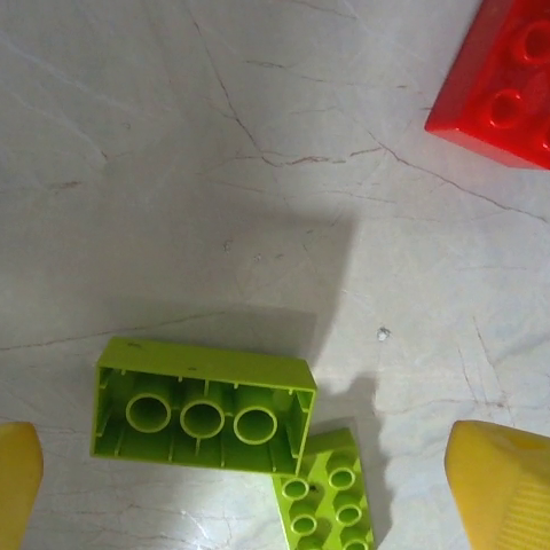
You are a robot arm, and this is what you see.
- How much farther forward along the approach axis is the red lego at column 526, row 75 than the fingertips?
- approximately 5.2 cm
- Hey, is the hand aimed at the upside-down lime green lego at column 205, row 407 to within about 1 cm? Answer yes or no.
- no
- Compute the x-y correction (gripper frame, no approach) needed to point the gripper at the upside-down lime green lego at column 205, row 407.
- 1.1 cm left / 2.5 cm down
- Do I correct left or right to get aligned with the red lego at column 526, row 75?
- right
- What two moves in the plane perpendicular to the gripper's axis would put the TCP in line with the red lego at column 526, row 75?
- 7.0 cm right / 6.9 cm up
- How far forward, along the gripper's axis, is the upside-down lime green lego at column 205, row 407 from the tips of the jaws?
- approximately 4.0 cm
